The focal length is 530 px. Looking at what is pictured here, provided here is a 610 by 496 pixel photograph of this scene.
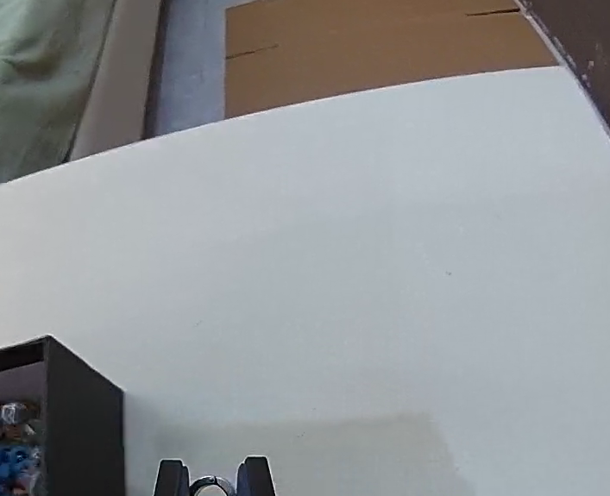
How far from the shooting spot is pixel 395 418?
0.189 meters

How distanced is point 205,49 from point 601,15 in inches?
33.51

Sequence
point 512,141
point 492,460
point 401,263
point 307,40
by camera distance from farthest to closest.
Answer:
point 307,40, point 512,141, point 401,263, point 492,460

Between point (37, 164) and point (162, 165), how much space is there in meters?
0.316

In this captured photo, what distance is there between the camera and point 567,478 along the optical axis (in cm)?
16.1

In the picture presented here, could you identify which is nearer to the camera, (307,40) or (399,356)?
(399,356)

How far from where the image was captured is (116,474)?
187 millimetres

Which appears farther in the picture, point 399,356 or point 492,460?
point 399,356

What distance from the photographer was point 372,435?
187mm

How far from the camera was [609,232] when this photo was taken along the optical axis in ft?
0.693

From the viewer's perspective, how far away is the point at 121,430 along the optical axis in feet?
0.671

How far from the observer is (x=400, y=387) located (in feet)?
0.641

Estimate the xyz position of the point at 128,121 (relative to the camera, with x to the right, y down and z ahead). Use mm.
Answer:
(-277, -214, 821)

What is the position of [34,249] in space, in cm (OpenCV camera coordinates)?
(-15.5, -0.3, 28.0)

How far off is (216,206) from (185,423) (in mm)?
111

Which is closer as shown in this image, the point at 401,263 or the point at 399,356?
the point at 399,356

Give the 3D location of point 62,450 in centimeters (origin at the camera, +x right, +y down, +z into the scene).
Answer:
(-8.0, 6.6, 15.4)

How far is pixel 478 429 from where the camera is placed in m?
0.180

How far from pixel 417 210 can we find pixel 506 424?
0.339 feet

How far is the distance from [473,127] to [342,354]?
0.138m

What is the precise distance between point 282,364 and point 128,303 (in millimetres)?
85

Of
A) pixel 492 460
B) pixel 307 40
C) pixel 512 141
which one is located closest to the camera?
pixel 492 460

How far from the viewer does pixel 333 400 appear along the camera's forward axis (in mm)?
198
